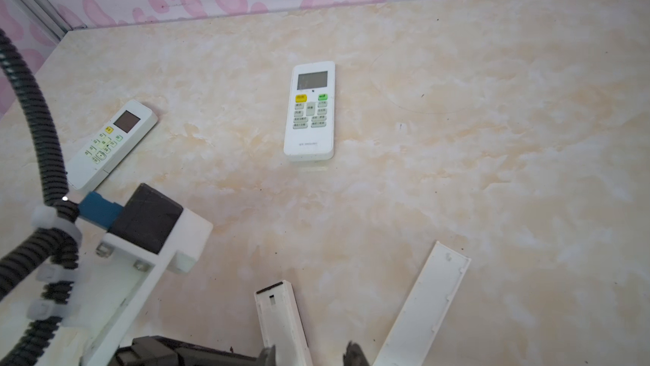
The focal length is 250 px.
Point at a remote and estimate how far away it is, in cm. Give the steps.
Location: (310, 118)
Edge pixels: (288, 110), (333, 111)
Size in pixels = √((333 - 288)² + (111 - 110)²) = 45 px
True size ≈ 5.2 cm
Distance = focal length × true size / size in pixels = 250 × 5.2 / 45 = 28.9 cm
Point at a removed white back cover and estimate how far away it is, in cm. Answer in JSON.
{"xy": [401, 356], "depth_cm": 19.6}
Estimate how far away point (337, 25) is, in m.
0.367
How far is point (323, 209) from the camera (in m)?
0.258
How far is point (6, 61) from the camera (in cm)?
12.4
